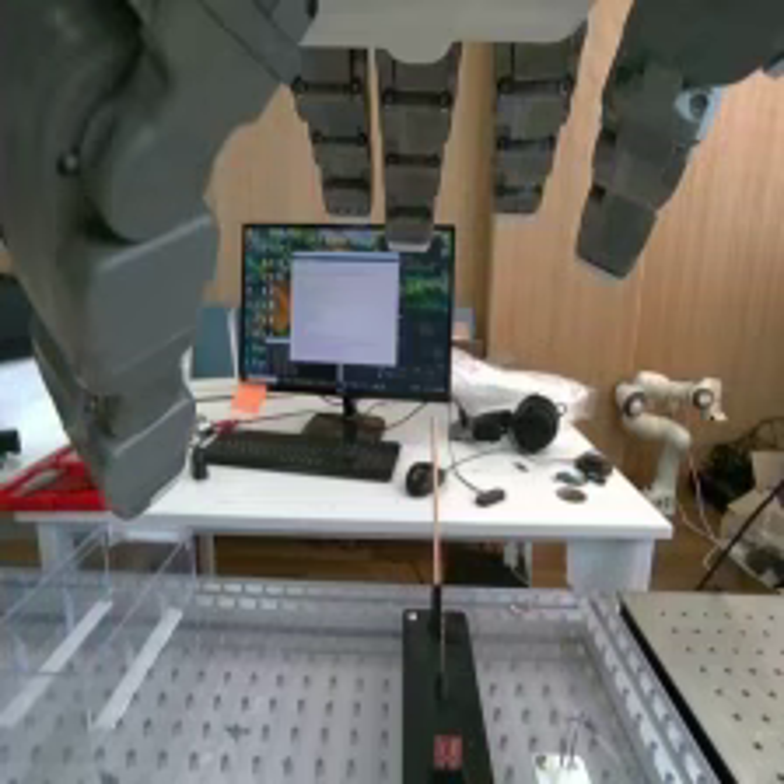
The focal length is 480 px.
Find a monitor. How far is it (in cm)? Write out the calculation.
Location: (337, 313)
Edge pixels: (244, 308), (450, 315)
Span in the image = √((450 - 244)² + (315 - 308)²) = 206 px
Real span ≈ 52.8 cm
Distance = focal length · real span / span in the image = 480 · 52.8 / 206 = 123.0 cm
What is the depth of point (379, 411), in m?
1.398
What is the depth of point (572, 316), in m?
2.733
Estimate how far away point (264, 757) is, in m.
0.376
